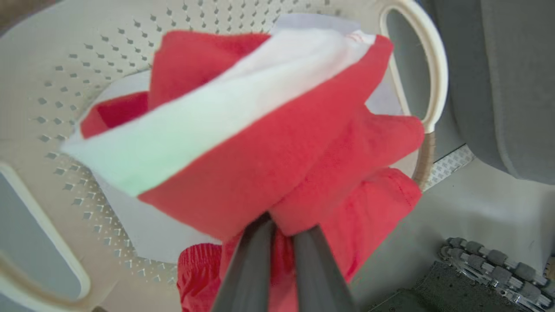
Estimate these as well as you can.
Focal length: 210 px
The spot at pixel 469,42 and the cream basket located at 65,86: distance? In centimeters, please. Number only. 43.8
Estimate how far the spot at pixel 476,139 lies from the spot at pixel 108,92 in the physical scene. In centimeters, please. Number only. 47.4
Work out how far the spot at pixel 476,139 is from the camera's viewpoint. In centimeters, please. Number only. 30.4
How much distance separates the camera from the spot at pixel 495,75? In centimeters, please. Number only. 24.3
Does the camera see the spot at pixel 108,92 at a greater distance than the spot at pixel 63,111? yes
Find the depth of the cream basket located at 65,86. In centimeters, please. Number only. 16.8
